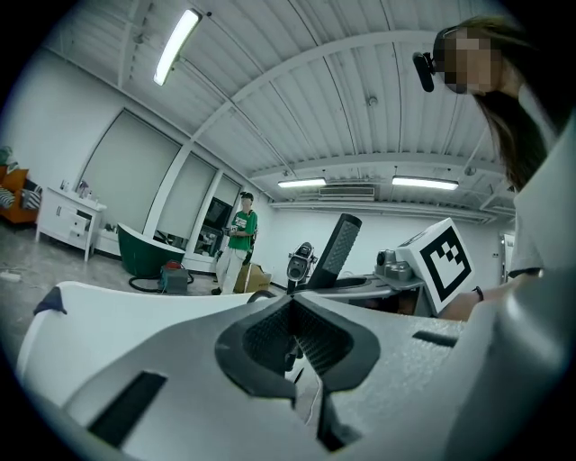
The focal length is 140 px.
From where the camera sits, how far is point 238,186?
386.2 cm

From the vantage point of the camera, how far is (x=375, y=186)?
9.287 ft

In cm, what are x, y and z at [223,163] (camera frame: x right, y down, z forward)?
(-172.9, -174.0, 318.4)

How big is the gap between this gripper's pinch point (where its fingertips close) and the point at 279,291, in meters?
3.96

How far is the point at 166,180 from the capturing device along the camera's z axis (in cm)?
213.4

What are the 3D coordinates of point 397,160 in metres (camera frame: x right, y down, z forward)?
(1.770, -1.123, 1.738)

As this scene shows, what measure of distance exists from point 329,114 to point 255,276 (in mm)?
3224

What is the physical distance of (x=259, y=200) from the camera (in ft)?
14.42

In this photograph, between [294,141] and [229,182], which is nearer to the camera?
[294,141]

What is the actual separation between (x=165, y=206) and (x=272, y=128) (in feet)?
8.81

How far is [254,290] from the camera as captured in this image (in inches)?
109.29

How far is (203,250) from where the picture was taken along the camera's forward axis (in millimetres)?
3182

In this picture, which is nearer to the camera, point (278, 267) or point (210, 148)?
point (210, 148)

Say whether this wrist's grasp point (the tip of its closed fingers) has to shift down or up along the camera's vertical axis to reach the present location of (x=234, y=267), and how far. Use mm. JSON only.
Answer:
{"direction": "down", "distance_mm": 556}

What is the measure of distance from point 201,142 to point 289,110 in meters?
2.10

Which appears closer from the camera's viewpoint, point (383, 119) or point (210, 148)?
point (383, 119)

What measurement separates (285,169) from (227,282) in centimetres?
257.7

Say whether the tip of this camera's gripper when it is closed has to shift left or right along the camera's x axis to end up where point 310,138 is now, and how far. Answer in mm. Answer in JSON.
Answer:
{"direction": "right", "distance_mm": 361}

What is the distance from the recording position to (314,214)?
4184 mm

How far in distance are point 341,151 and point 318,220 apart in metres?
2.19

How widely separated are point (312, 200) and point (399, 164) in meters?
2.53

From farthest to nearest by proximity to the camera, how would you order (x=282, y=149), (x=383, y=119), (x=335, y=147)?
1. (x=282, y=149)
2. (x=335, y=147)
3. (x=383, y=119)

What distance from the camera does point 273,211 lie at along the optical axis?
5.02m

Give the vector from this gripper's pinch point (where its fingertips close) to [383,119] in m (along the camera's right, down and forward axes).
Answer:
(1.308, -1.585, 1.239)

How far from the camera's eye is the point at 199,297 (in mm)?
774

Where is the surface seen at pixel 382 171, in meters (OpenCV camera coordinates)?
(1.872, -1.165, 2.310)

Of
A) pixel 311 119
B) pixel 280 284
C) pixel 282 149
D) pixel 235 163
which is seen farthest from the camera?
pixel 280 284
